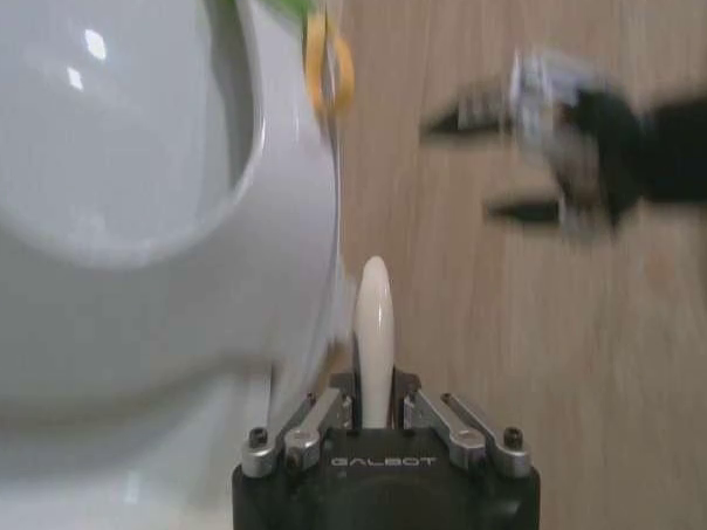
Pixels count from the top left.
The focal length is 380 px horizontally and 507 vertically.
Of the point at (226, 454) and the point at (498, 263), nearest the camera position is the point at (226, 454).
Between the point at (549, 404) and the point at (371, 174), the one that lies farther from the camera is the point at (371, 174).
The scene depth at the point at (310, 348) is 335 mm.
